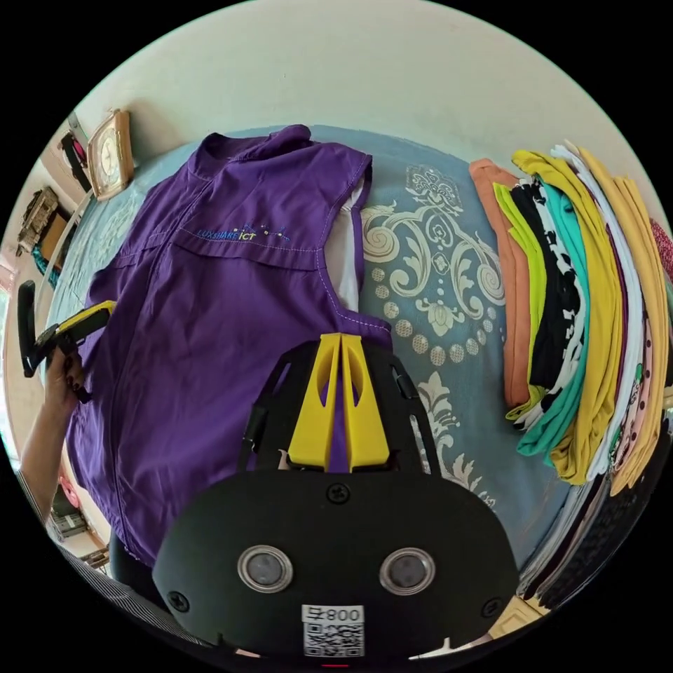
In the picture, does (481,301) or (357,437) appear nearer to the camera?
(357,437)

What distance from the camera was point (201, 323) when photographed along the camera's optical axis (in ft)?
0.506

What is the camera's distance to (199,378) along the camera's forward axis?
149 millimetres

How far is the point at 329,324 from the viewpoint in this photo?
0.153m

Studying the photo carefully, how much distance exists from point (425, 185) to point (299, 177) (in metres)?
0.160

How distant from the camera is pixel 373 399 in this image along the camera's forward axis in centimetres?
7.8

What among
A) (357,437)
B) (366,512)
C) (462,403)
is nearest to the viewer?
(366,512)

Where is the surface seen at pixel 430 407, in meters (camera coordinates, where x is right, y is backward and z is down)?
(0.076, -0.148, 0.053)

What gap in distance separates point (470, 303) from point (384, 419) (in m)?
0.161

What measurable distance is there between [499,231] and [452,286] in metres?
0.100

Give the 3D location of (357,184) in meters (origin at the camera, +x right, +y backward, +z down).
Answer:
(0.020, -0.176, -0.176)

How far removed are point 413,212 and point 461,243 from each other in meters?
0.064

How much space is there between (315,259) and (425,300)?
0.104 m

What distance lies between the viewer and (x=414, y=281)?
0.168 meters

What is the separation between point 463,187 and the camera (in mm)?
199

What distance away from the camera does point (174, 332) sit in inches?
5.83

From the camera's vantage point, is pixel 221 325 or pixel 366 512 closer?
pixel 366 512

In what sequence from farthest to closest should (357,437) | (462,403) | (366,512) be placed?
(462,403)
(357,437)
(366,512)

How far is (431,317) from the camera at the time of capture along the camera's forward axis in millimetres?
162

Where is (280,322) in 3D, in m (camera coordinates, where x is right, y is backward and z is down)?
(-0.047, -0.155, -0.017)

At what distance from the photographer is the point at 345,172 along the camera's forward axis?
6.84 inches

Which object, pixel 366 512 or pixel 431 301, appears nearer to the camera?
pixel 366 512

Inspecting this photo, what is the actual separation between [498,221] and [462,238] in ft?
0.171
